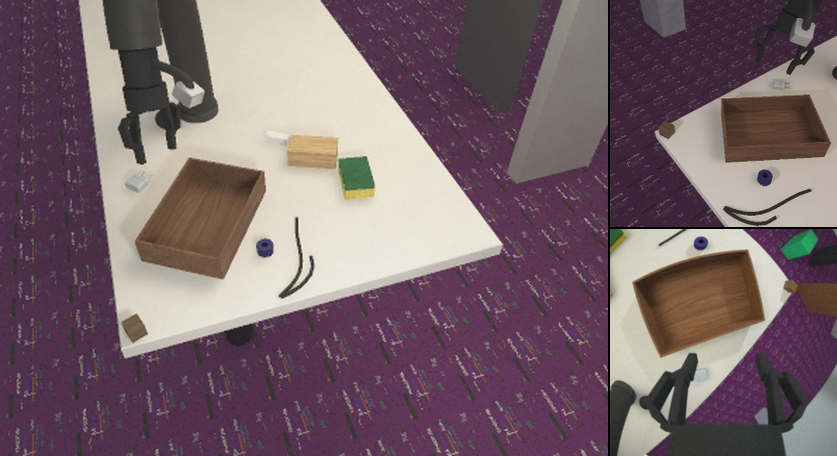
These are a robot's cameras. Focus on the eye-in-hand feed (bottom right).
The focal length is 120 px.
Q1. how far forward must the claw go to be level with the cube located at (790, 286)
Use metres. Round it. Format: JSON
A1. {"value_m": 0.19}

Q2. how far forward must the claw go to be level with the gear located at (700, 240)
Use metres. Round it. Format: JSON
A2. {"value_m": 0.17}

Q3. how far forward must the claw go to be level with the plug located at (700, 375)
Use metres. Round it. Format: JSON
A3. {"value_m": 0.09}

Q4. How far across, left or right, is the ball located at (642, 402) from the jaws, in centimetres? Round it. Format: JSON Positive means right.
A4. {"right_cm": -22}

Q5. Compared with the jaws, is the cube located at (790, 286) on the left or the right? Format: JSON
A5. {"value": "right"}

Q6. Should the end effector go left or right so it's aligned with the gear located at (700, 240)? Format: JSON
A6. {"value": "left"}

